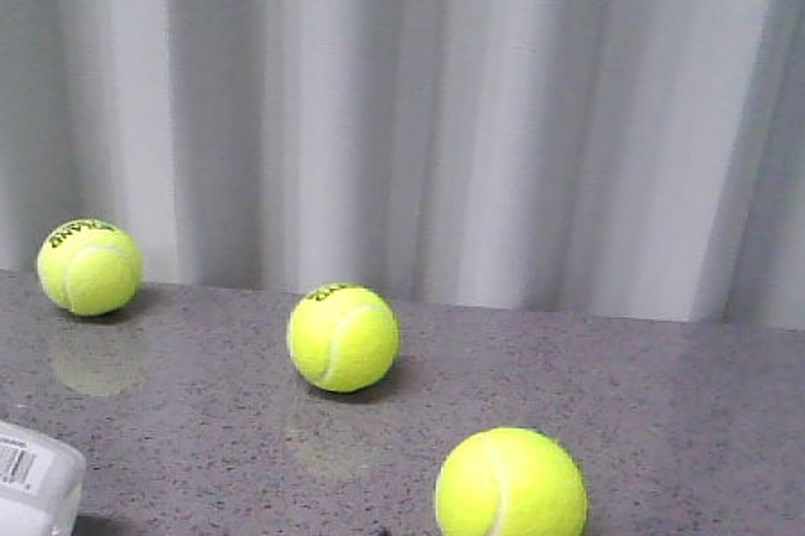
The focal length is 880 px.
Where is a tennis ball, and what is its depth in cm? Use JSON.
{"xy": [510, 486], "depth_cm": 36.8}
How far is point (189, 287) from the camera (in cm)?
68.4
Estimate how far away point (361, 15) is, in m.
0.593
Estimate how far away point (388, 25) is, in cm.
60.4
